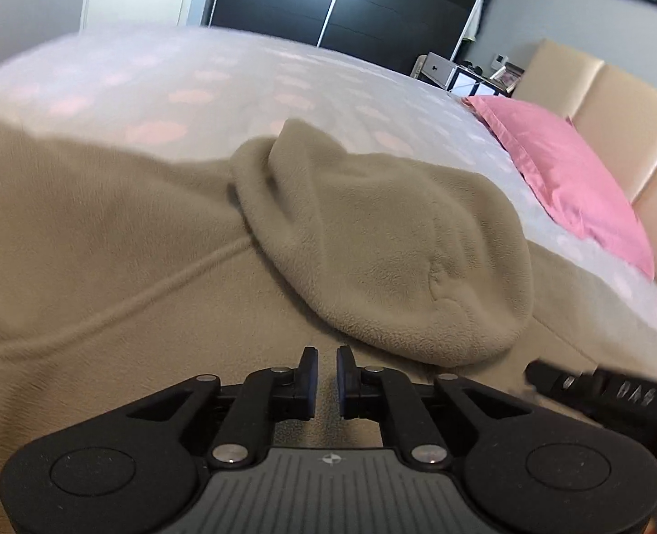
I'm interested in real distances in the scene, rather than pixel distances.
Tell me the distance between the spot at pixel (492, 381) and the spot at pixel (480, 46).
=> About 2439 millimetres apart.
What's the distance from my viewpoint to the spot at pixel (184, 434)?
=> The camera is 65 millimetres from the spot at pixel (184, 434).
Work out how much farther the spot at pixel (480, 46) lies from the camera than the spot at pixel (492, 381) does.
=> Roughly 1585 millimetres.
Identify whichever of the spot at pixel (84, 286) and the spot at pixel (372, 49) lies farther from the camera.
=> The spot at pixel (372, 49), it's more distant.
